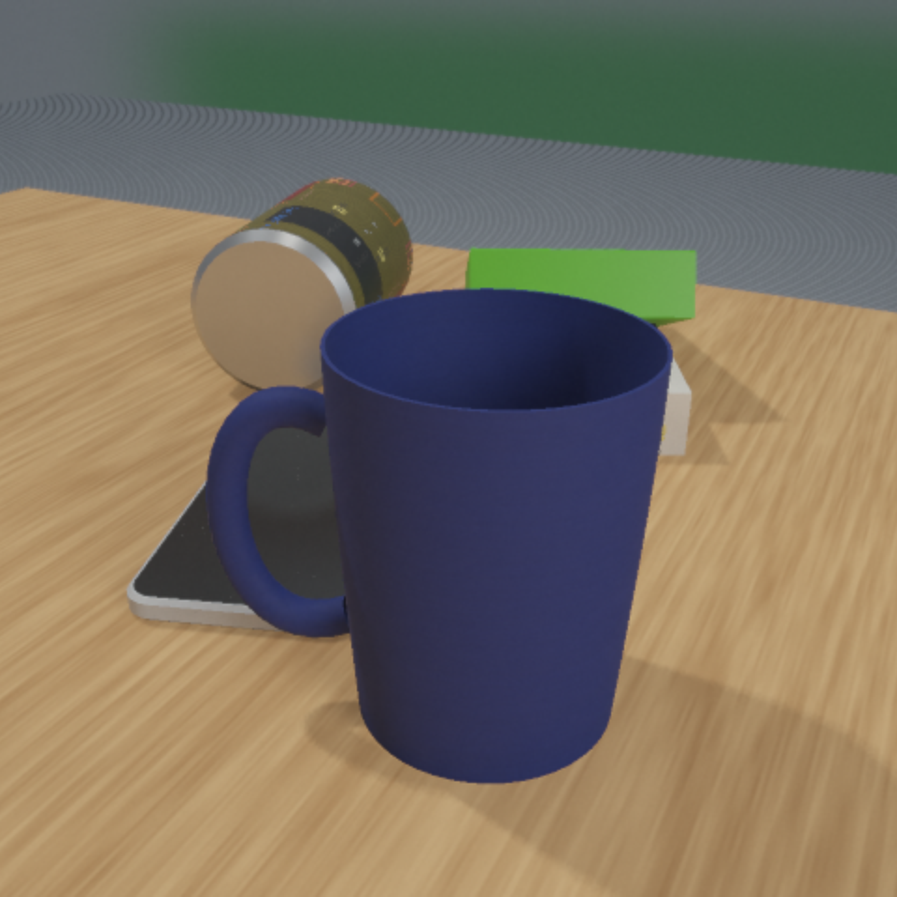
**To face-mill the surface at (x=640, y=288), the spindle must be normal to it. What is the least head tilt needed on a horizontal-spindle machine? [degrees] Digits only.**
22

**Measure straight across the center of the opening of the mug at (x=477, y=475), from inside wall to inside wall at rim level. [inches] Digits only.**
3

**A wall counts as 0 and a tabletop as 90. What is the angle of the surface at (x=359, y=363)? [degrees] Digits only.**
2

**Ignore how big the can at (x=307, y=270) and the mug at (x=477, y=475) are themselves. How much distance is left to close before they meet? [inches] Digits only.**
6

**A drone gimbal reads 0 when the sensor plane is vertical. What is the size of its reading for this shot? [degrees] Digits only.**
26

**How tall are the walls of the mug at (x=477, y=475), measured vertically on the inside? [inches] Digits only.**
4

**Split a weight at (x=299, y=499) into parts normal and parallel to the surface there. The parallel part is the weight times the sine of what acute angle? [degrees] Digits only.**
0

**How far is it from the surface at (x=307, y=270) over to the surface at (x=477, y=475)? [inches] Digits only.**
10

